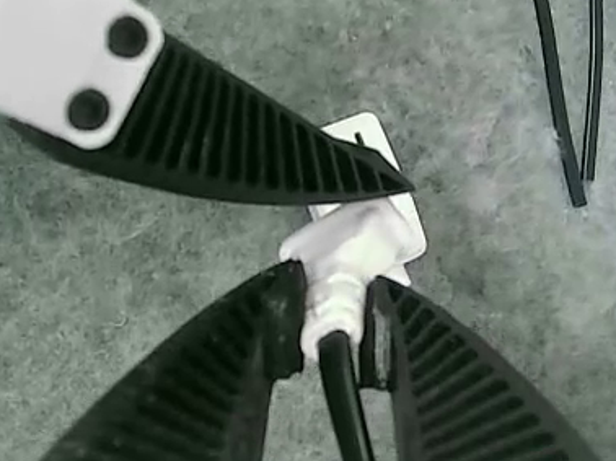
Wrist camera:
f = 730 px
- Give the depth of the point at (18, 313) relative to the camera.
(A) 9.2 inches
(B) 14.6 inches
(C) 23.0 inches
- A
- Which one is more in the foreground, the point at (411, 175) or the point at (202, 118)?
(A) the point at (202, 118)
(B) the point at (411, 175)
- A
- Give the range difference of the point at (201, 206) relative to the white two-prong plug at (333, 248).
(A) 2.5 inches
(B) 6.1 inches
(C) 3.9 inches
(D) 1.6 inches
- C
- Any idea how far the white two-prong plug at (333, 248) is from the point at (325, 344)?
(A) 1.0 inches
(B) 0.5 inches
- A
- quick check: the point at (287, 121) or the point at (233, 2) closer to cam?
(A) the point at (233, 2)
(B) the point at (287, 121)
- B
- What is the direct line distance between the point at (287, 121) and the point at (202, 118)?
- 0.7 inches
- Give the depth of the point at (325, 344) relative to the camera.
(A) 7.7 inches
(B) 5.0 inches
- B
- how far is it the point at (18, 313) to the point at (201, 206)
(A) 2.4 inches
(B) 5.0 inches
- A
